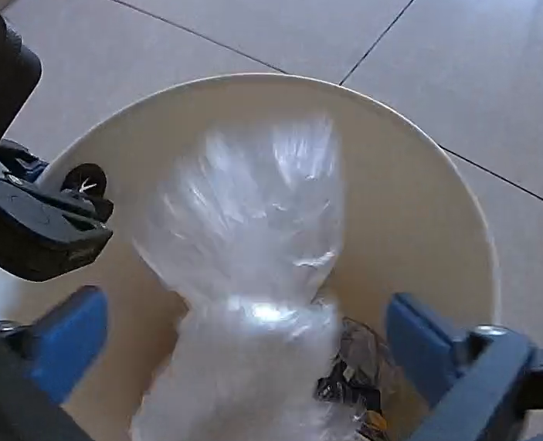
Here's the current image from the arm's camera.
In this photo, of the spot at pixel (x=535, y=241) and the spot at pixel (x=398, y=92), the one closer to the camera is the spot at pixel (x=535, y=241).
From the camera's viewpoint, the farther of the spot at pixel (x=471, y=168) and the spot at pixel (x=368, y=11) is the spot at pixel (x=368, y=11).
In terms of distance to the camera, between the spot at pixel (x=538, y=232) and the spot at pixel (x=480, y=417) the larger belongs to the spot at pixel (x=538, y=232).
The straight-line distance between the spot at pixel (x=535, y=241) and the spot at pixel (x=511, y=218) is 0.033 m.
By my estimate, the spot at pixel (x=511, y=218) is 0.512 m from the camera.
